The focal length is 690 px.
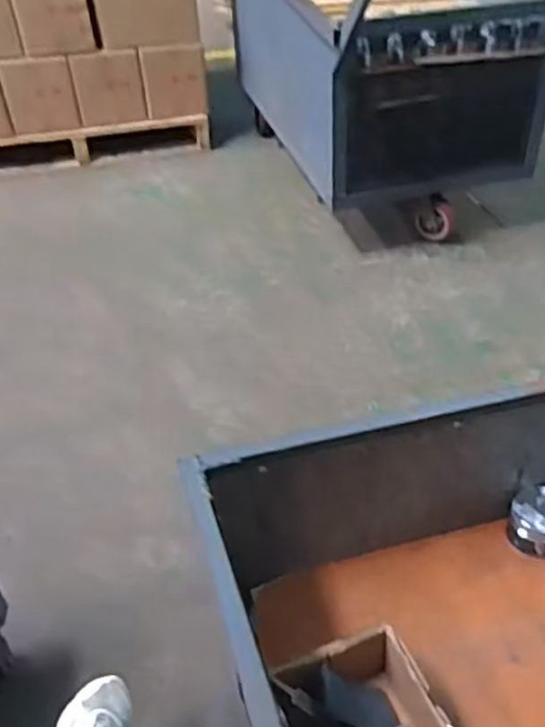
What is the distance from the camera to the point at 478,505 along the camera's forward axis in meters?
0.88

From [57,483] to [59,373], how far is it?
35.8 centimetres

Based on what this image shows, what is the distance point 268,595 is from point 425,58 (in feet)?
5.54

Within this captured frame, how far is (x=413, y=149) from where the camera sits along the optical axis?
2228mm

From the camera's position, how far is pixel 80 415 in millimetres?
1736

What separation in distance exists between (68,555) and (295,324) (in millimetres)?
889

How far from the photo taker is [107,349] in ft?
6.32

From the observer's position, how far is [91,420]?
5.653 ft

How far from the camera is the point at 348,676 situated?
0.70 metres

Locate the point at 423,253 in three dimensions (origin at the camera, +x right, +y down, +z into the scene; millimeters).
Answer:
(503, -340, 2301)

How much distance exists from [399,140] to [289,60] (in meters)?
0.40

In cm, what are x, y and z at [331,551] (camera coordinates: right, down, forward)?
(7.7, 24.2, 84.3)

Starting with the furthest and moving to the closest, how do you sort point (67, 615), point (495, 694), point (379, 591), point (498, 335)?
point (498, 335), point (67, 615), point (379, 591), point (495, 694)

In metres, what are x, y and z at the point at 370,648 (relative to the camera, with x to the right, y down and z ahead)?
(0.108, 0.316, 0.710)

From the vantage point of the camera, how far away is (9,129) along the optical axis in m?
2.74

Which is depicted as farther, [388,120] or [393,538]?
[388,120]

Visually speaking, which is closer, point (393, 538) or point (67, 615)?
point (393, 538)

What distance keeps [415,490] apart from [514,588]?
0.603 feet

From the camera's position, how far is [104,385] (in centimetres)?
181.2

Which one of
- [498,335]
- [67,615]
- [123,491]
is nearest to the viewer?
[67,615]

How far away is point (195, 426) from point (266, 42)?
4.480ft

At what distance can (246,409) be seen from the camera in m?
1.74

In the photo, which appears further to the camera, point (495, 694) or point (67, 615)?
point (67, 615)
